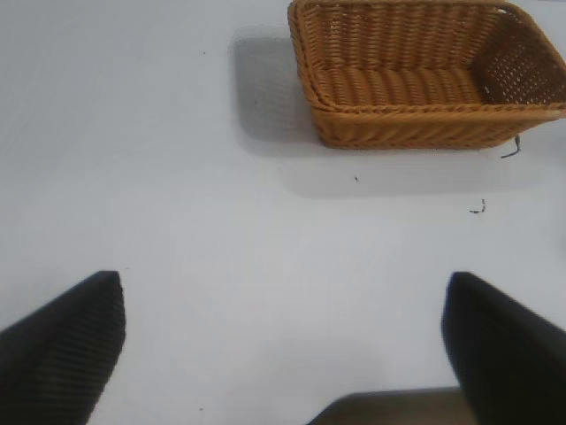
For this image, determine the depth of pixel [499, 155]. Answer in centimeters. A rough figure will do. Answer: 47 centimeters
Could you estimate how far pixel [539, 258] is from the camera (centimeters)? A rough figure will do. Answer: 40 centimeters
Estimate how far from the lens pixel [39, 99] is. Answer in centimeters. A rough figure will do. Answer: 44 centimeters
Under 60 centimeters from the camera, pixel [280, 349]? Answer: yes
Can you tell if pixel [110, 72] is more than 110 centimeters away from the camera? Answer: no
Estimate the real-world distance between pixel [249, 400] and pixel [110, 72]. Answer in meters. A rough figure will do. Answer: 0.35 meters
